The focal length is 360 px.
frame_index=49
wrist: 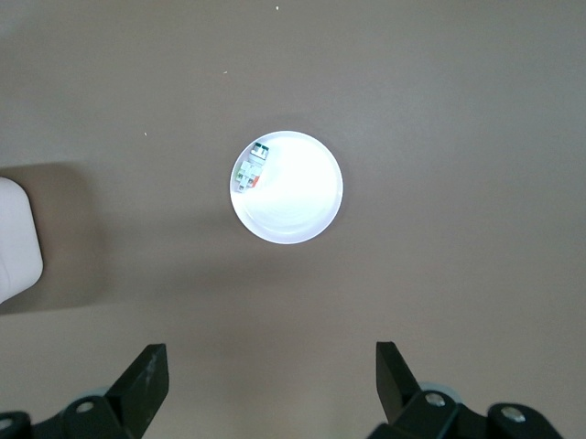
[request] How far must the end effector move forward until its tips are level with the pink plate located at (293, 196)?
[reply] 43.7 cm
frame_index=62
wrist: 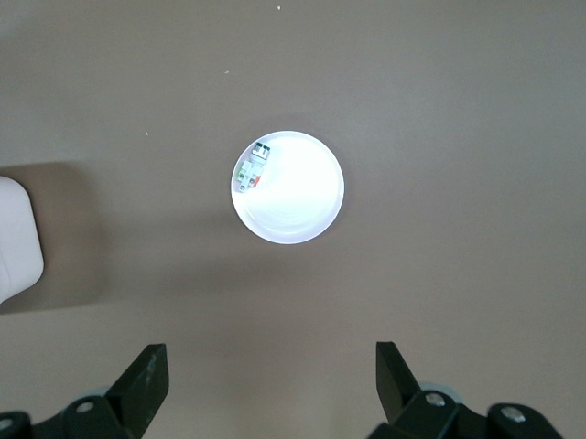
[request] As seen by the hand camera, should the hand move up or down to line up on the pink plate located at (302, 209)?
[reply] Up
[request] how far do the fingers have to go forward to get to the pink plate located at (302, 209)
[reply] 43.8 cm
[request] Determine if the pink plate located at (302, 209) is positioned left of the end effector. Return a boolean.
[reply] False
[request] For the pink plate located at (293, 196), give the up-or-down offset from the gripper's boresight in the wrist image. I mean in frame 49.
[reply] Up 5.1 cm
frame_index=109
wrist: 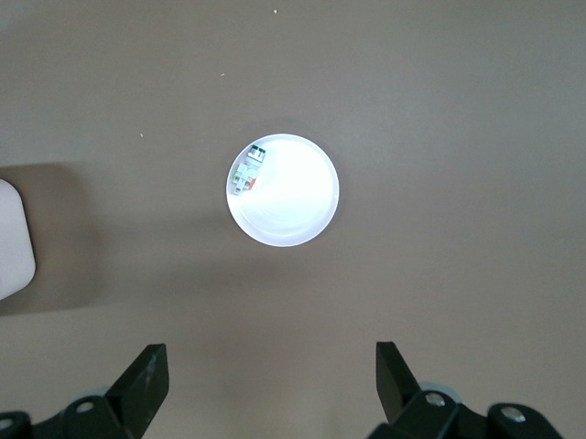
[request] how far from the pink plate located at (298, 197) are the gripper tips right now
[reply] 44.0 cm
